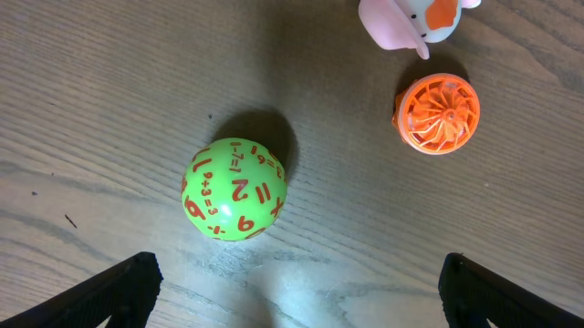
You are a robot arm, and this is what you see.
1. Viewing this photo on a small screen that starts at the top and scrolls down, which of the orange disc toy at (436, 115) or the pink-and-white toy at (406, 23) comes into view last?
the orange disc toy
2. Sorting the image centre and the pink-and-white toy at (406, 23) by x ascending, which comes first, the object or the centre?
the centre
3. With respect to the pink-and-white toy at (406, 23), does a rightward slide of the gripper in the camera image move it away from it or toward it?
toward it
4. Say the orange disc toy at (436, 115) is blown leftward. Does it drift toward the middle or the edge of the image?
the middle
